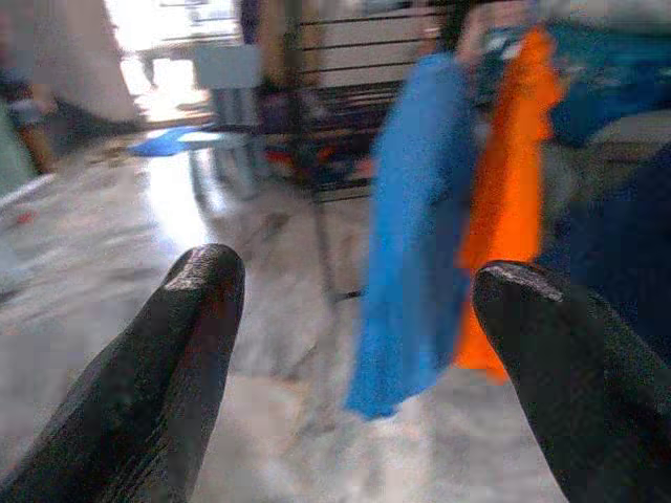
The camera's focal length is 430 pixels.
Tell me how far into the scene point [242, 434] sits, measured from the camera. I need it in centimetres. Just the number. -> 94.1
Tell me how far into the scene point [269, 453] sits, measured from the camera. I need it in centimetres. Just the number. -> 90.5
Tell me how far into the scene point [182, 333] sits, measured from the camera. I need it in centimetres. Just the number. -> 6.5
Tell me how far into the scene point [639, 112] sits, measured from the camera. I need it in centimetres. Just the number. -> 100.5
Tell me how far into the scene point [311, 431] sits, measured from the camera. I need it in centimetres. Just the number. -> 94.2
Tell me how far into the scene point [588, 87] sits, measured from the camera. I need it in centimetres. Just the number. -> 105.9
